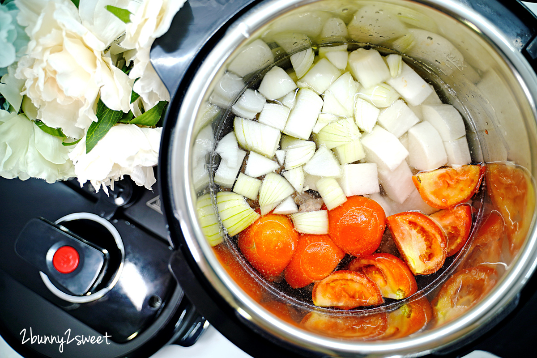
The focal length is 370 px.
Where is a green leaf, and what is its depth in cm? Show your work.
Position in the image: (101, 124)
Edge pixels: (86, 152), (111, 109)
Size in pixels = sqrt((111 - 86)^2 + (152 - 109)^2) = 50 px
Actual size: about 3.6 cm
Distance = focal length * actual size / size in pixels = 370 * 3.6 / 50 = 26.6 cm
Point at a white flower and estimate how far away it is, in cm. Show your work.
Position in the image: (118, 157)
Edge pixels: (74, 169), (159, 144)
Size in pixels = sqrt((159 - 74)^2 + (169 - 144)^2) = 89 px
Actual size: about 6.2 cm
Distance = focal length * actual size / size in pixels = 370 * 6.2 / 89 = 25.8 cm
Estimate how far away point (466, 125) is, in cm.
32.7
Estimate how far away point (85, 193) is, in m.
0.336
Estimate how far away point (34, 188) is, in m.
0.338
